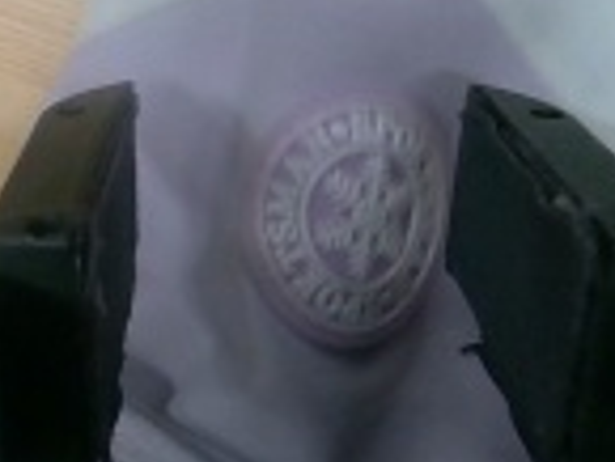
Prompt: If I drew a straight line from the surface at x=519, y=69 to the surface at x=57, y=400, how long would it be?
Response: 8.2 centimeters

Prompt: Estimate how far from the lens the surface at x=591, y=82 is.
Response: 13.0 centimeters

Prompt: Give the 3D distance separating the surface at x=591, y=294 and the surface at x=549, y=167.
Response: 1.4 centimeters

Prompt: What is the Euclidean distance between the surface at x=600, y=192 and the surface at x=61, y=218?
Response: 4.5 centimeters

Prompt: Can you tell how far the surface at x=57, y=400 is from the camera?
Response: 7.6 centimeters

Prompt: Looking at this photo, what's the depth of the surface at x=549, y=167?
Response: 8.4 centimeters

